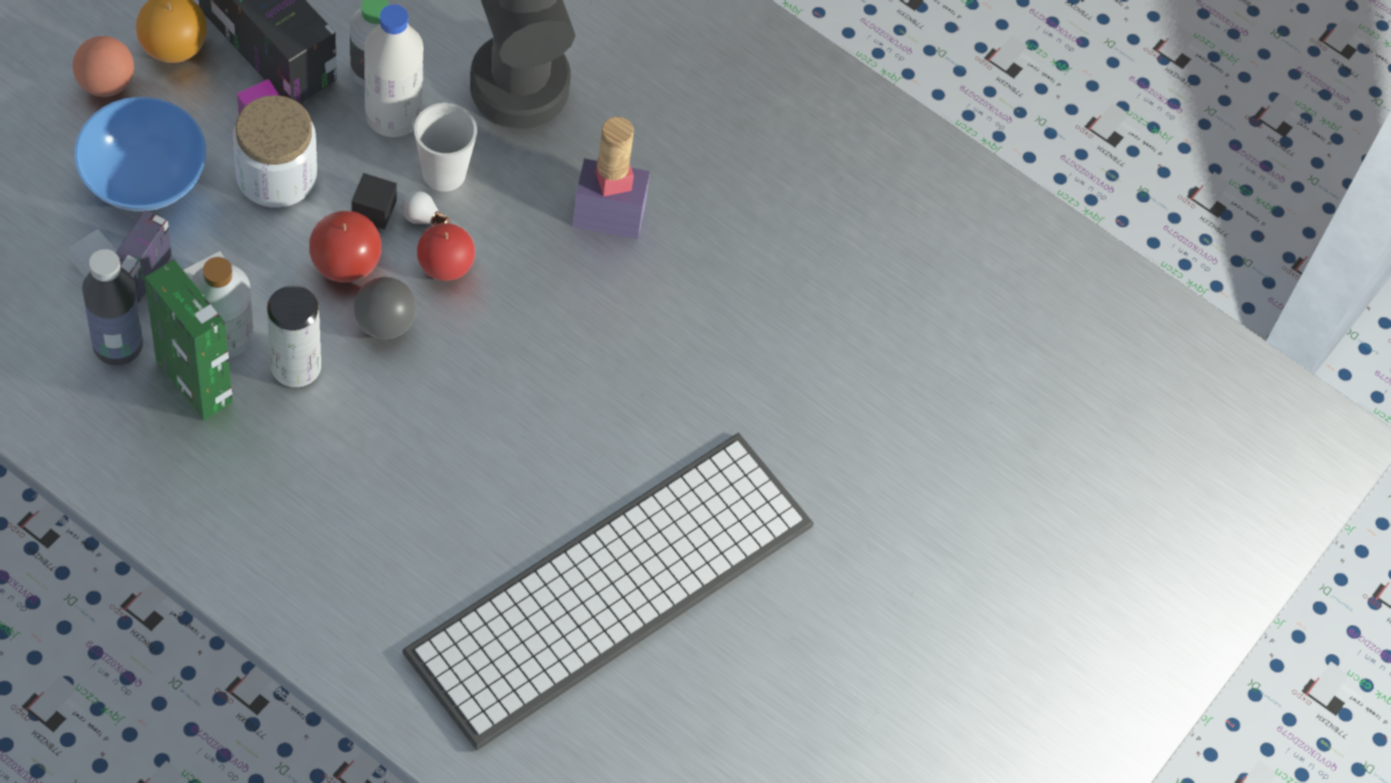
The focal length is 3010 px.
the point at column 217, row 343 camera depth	10.0ft
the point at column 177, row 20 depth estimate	10.9ft
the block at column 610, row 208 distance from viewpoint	10.7ft
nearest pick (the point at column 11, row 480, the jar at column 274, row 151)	the jar at column 274, row 151
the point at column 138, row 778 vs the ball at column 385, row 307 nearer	the ball at column 385, row 307
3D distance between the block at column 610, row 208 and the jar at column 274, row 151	1.2ft
